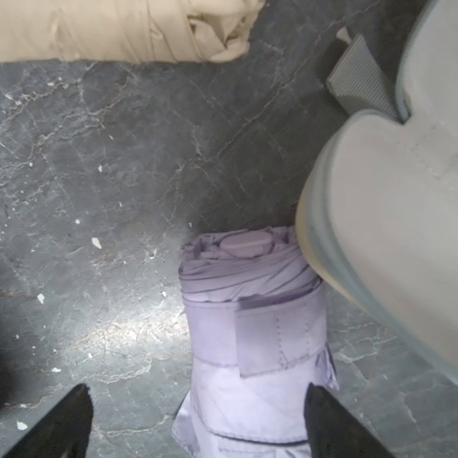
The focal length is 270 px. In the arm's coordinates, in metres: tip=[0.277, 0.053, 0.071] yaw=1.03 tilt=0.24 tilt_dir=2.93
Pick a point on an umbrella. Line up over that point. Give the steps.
Umbrella: at (252, 326)
Spot straight below the gripper: (209, 344)
Error right in the picture: about 0.018 m
Error up in the picture: about 0.012 m
Picture right, in the arm's axes = (cos(yaw), sin(yaw)) = (cos(1.03), sin(1.03)) = (0.515, 0.857)
Picture up, in the arm's axes = (-sin(yaw), cos(yaw)) = (-0.857, 0.515)
Move = error right * picture right + error up * picture up = 0.018 * (0.515, 0.857) + 0.012 * (-0.857, 0.515) = (-0.001, 0.022) m
Goal = tip + move = (0.277, 0.053) + (-0.001, 0.022) = (0.276, 0.075) m
Length of the move = sqrt((-0.001)^2 + 0.022^2) = 0.022 m
Lined up already (within 0.02 m)? 0.022 >= 0.02, so no
